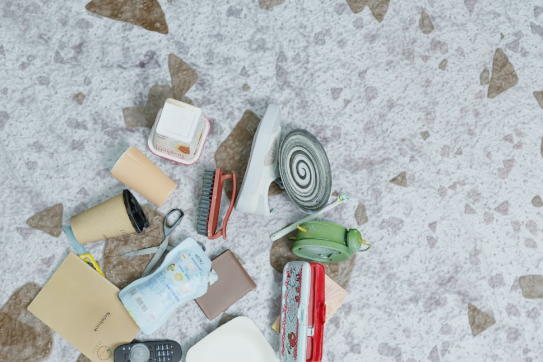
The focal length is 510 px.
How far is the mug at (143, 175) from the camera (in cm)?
105.3
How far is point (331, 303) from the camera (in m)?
1.05
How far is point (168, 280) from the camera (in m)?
1.00
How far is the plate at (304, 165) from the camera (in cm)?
106.2
